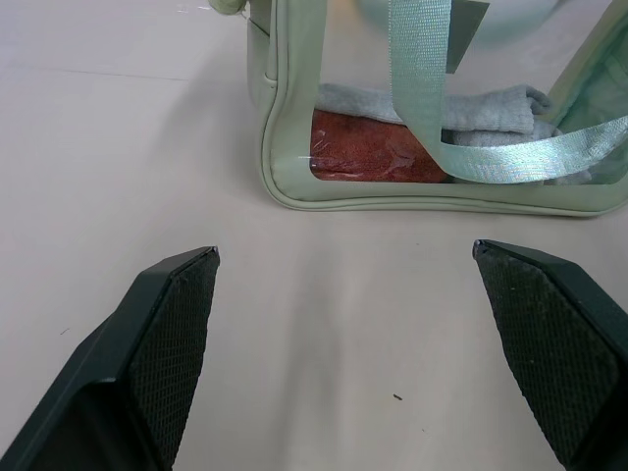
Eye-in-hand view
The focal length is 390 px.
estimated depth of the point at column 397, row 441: 14.3 centimeters
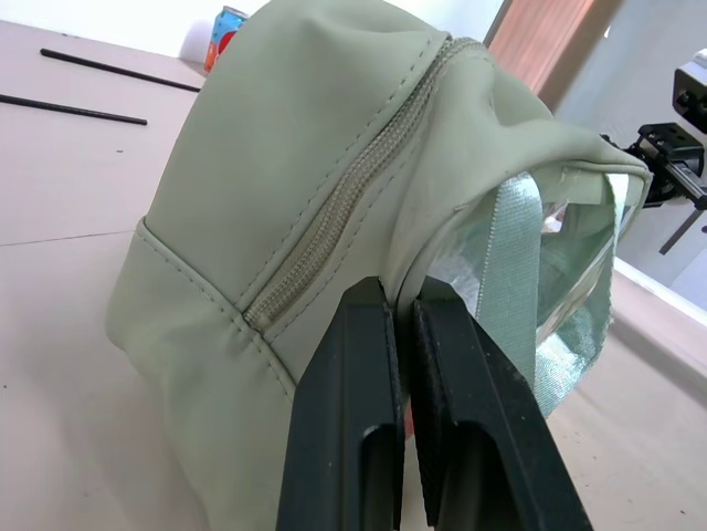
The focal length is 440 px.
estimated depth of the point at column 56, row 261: 20.9 centimeters
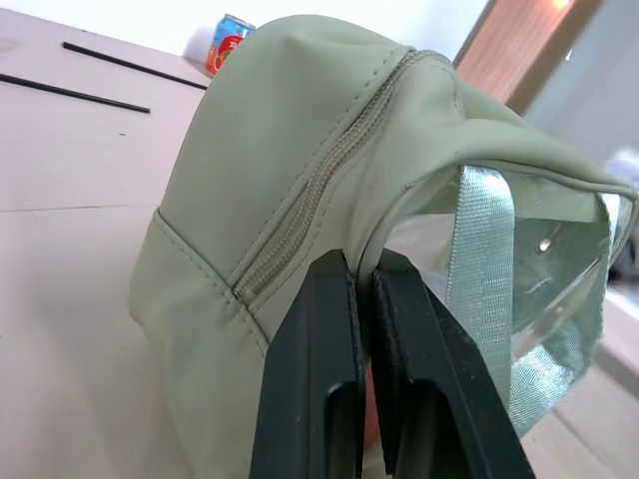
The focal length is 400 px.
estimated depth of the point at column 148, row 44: 58.7 centimeters
